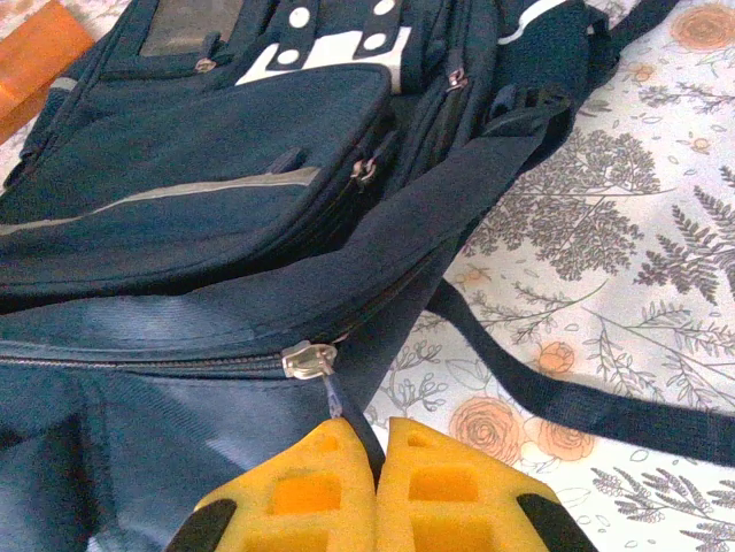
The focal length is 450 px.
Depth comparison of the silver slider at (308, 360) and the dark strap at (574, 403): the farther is the dark strap.
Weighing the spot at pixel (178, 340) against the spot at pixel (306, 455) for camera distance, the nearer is the spot at pixel (306, 455).
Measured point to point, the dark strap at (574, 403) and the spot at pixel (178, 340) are 20.6 cm apart.
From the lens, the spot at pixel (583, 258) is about 26.4 cm away.
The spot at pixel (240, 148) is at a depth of 19.9 cm.
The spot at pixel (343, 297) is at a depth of 11.0 cm.
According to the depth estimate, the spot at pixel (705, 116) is 27.6 cm from the camera.
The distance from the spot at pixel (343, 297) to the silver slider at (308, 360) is 1.7 cm.
